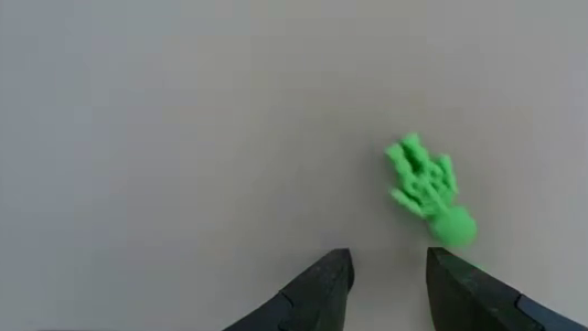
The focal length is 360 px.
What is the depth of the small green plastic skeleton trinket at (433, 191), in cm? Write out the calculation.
Physical size ≈ 2.0 cm
Edge pixels: (401, 204), (456, 182)
Apparent size = sqrt((456 - 401)^2 + (204 - 182)^2) = 59 px
Distance = focal length * physical size / apparent size = 360 * 2.0 / 59 = 12.2 cm
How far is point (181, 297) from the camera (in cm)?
11.1
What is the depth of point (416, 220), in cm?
11.9
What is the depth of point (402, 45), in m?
0.111
